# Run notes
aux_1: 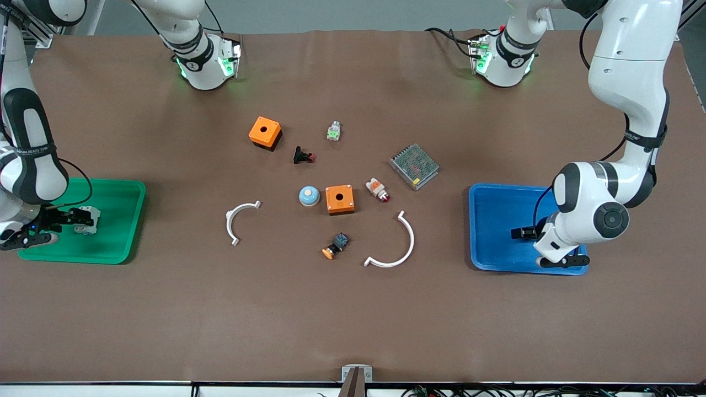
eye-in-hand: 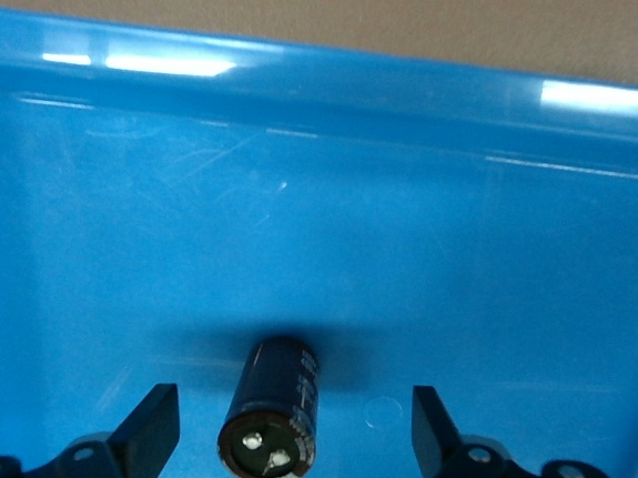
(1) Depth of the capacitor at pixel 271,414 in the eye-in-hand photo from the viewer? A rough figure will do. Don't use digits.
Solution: Twelve centimetres.
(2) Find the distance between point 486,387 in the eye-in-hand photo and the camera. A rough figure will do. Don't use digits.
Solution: Seventeen centimetres.
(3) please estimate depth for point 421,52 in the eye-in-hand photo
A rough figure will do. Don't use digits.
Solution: Fourteen centimetres.
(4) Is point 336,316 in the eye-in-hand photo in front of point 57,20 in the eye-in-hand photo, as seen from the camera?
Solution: No.
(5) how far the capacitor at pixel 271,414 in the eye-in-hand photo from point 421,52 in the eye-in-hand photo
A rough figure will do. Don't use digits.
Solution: Twelve centimetres.
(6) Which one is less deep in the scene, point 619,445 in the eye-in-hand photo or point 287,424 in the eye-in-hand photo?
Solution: Point 287,424 in the eye-in-hand photo.
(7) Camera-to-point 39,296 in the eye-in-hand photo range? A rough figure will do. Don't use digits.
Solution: Seventeen centimetres.
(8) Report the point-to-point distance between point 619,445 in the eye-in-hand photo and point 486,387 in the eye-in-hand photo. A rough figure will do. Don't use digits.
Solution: Seven centimetres.
